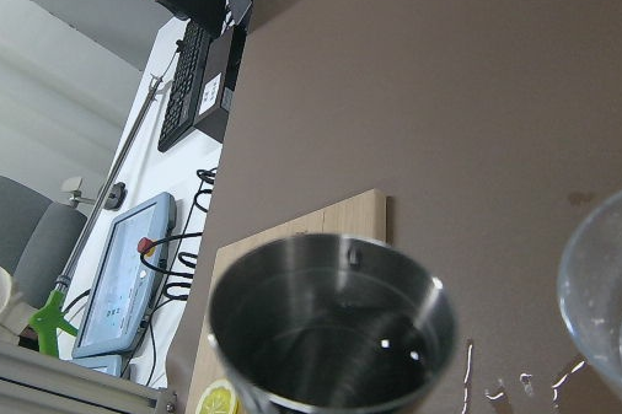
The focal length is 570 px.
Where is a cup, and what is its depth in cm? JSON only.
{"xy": [333, 329], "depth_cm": 23.1}
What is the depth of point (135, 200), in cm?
127.3
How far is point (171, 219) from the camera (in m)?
1.05
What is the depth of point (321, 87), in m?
0.71
